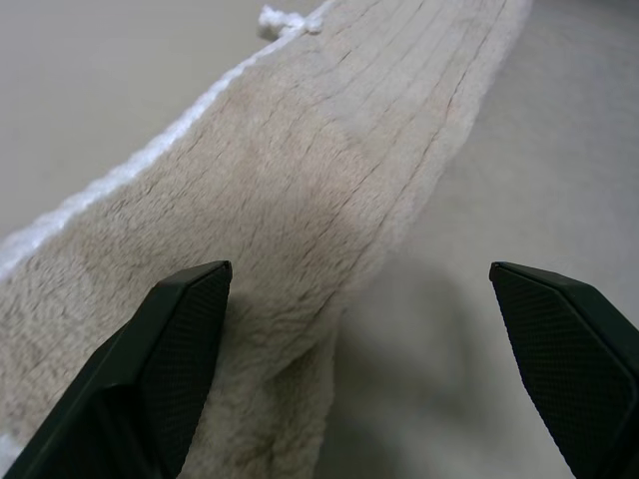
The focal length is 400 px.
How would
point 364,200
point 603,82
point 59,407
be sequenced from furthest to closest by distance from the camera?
point 603,82
point 364,200
point 59,407

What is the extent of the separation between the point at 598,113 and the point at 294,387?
200 mm

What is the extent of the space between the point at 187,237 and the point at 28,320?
0.133 feet

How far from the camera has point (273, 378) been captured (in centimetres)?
8.7

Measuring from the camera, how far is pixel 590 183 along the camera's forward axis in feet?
0.538

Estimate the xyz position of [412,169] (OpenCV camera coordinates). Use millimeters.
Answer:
(33, -26, 140)

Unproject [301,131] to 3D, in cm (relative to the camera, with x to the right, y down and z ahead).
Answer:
(-0.6, -3.9, 13.8)

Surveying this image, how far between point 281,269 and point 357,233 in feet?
0.087

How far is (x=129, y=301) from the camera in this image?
9.3 cm

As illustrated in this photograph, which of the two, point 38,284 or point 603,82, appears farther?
point 603,82

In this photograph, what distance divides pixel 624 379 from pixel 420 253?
73 millimetres

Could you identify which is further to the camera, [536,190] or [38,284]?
[536,190]

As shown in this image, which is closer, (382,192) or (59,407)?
(59,407)

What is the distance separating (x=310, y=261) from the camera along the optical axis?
111mm

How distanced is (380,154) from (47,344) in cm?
11.1

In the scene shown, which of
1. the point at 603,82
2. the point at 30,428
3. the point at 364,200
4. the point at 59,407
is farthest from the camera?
the point at 603,82

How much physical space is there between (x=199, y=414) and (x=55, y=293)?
0.046m

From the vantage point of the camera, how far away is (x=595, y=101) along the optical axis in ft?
0.643

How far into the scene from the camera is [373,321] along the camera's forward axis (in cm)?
11.4

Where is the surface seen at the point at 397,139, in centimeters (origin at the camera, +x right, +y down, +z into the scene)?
(2.9, -3.8, 14.7)

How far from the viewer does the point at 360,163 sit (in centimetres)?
13.3

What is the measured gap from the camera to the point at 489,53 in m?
0.204

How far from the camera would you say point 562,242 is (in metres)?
0.144
